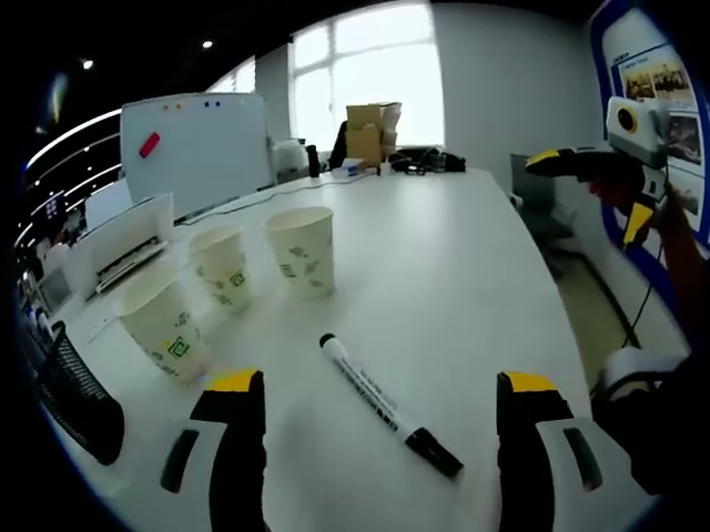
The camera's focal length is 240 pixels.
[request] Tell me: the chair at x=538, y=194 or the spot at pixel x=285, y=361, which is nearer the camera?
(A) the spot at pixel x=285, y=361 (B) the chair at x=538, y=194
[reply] (A) the spot at pixel x=285, y=361
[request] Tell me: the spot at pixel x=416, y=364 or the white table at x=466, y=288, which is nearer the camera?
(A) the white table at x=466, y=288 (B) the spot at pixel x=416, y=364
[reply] (B) the spot at pixel x=416, y=364
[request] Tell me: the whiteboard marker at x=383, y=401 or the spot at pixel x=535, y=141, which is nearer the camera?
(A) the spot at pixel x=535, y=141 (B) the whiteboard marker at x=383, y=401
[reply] (B) the whiteboard marker at x=383, y=401
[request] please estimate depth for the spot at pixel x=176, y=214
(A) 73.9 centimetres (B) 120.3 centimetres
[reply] (A) 73.9 centimetres
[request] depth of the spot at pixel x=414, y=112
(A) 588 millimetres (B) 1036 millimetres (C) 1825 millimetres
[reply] (C) 1825 millimetres
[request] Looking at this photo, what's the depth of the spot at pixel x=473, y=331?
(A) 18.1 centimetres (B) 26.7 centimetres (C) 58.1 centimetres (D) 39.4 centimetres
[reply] (A) 18.1 centimetres
